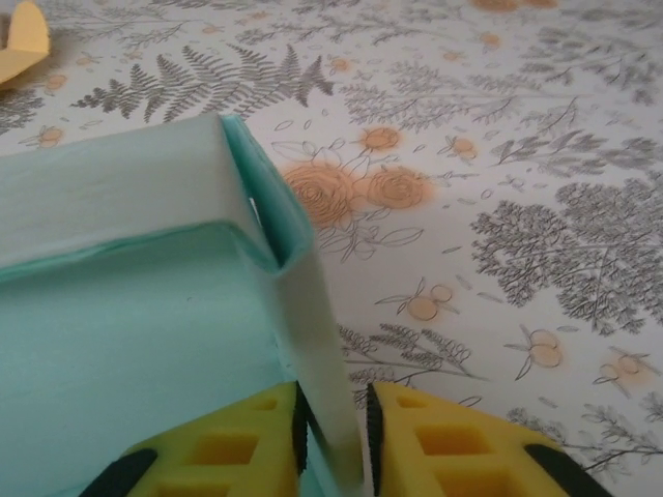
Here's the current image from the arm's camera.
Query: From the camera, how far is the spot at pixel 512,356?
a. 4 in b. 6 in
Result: b. 6 in
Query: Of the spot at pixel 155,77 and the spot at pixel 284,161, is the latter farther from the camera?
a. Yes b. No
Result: b. No
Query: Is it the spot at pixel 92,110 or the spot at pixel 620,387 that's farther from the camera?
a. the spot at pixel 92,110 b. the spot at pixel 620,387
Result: a. the spot at pixel 92,110
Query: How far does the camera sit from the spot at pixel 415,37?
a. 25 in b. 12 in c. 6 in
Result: b. 12 in
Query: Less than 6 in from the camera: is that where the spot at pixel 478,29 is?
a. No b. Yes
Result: a. No
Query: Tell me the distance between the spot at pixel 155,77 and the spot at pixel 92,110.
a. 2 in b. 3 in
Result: a. 2 in
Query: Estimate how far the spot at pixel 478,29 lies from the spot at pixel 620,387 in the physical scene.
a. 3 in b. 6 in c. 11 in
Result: c. 11 in
